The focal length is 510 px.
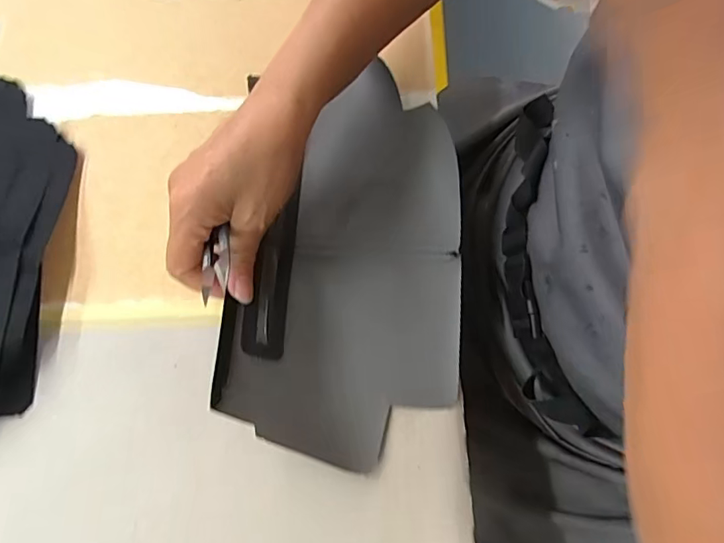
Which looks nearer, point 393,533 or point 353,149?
point 393,533

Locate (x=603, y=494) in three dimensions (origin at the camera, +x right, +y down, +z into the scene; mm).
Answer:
(200, 185, 431)

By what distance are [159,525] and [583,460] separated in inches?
12.59

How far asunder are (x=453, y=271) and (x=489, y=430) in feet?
0.600

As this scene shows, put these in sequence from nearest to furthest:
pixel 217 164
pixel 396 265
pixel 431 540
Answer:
pixel 217 164
pixel 431 540
pixel 396 265

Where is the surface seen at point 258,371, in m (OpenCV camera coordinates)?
(-0.066, 0.063, 0.323)

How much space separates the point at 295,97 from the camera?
0.299 m

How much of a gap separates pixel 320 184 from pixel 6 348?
246 millimetres

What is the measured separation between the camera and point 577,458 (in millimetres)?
417

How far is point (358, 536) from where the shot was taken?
1.048 feet

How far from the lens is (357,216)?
0.381 m

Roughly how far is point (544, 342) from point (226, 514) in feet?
0.788

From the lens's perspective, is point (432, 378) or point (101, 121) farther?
point (101, 121)

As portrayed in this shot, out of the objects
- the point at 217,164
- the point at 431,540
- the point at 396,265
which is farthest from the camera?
the point at 396,265

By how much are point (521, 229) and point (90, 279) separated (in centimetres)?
31.2

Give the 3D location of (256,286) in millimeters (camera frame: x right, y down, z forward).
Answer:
(-69, 10, 333)

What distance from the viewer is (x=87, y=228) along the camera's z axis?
37.2 centimetres

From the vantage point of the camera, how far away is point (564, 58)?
0.523m

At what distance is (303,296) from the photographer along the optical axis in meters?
0.355

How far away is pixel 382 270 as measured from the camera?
0.369 meters

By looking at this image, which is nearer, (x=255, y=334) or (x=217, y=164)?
(x=217, y=164)

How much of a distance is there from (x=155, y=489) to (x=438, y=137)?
0.987 ft

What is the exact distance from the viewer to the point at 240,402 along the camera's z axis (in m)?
0.308
